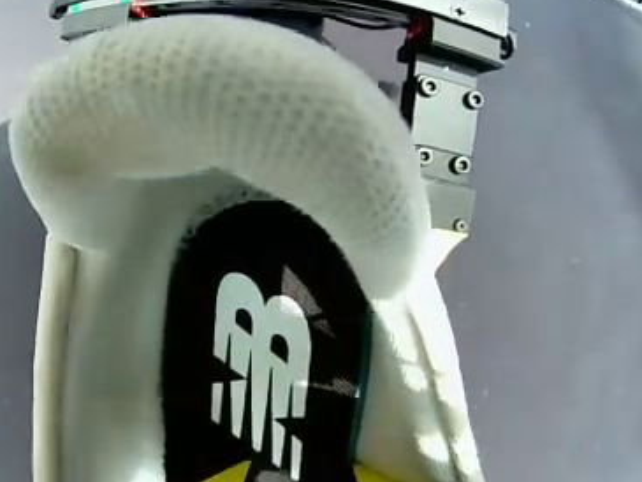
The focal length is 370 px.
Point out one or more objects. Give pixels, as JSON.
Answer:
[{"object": "padded heel collar", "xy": [220, 122]}, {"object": "black insole", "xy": [254, 365]}]

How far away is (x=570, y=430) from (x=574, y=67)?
9.03 inches

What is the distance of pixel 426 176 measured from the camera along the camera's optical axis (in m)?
0.098

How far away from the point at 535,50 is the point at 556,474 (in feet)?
0.830

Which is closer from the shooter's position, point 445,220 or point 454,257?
point 445,220

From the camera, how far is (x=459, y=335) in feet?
0.488

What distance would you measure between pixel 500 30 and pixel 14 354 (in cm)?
21.3

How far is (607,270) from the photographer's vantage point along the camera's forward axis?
17.0 centimetres

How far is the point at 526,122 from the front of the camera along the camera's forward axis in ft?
0.568

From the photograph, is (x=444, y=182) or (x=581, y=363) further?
(x=581, y=363)

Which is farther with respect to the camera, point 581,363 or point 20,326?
point 581,363

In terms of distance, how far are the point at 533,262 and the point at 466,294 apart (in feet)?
0.142

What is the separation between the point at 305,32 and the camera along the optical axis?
0.527 ft

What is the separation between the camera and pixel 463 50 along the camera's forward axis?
85 millimetres

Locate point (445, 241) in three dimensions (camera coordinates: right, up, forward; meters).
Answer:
(0.035, 0.001, 0.101)

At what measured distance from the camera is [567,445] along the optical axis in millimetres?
150

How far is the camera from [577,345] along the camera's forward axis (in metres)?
0.159

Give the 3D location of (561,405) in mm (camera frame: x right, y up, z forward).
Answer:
(130, -78, 153)
